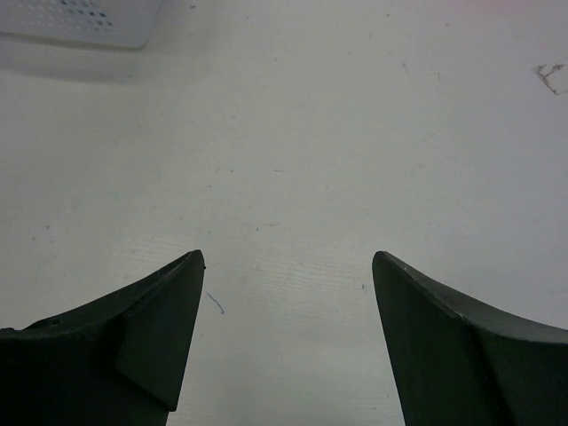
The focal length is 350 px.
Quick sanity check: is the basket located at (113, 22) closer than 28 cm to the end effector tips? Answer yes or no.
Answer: No
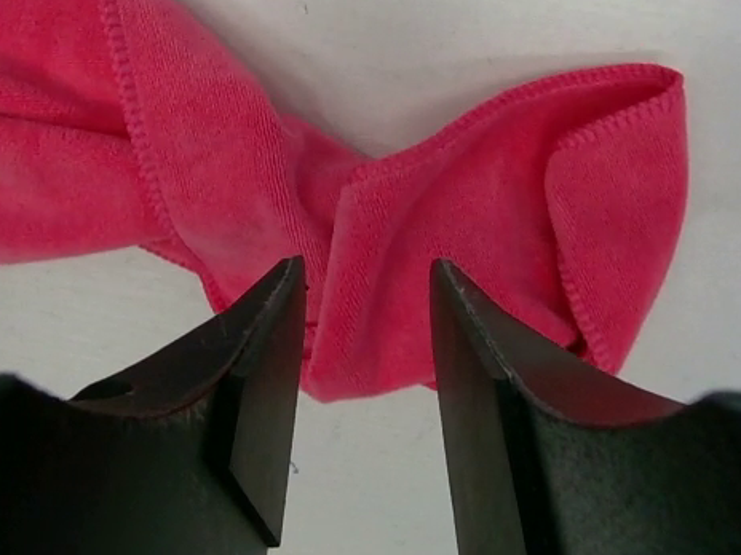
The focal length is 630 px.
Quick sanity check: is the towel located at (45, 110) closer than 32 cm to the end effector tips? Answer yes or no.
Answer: Yes
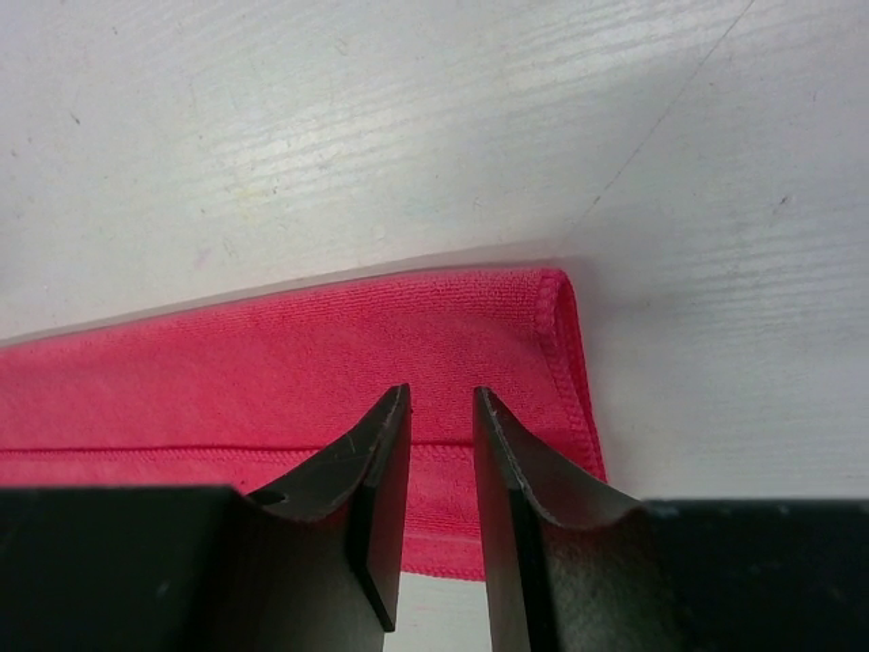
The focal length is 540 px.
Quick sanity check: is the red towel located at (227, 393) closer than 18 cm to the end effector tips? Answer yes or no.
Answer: Yes
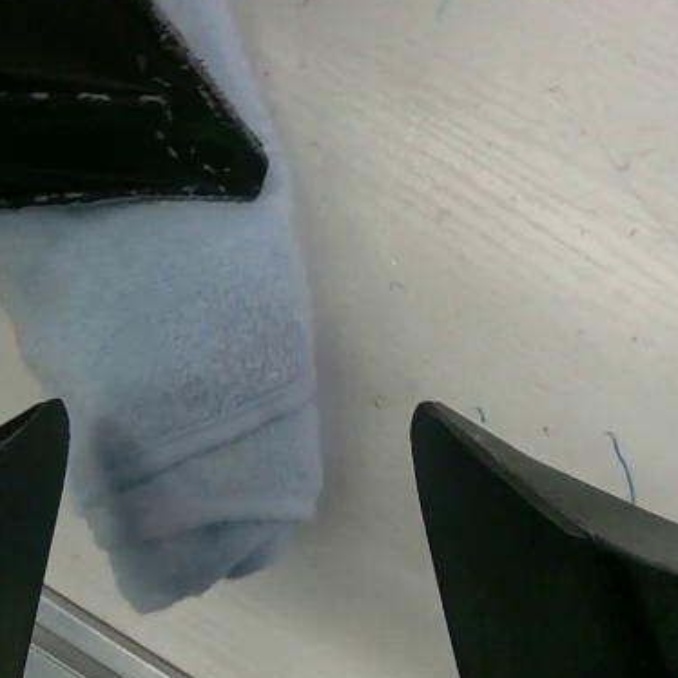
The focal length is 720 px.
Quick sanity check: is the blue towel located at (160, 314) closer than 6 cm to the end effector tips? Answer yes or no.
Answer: Yes
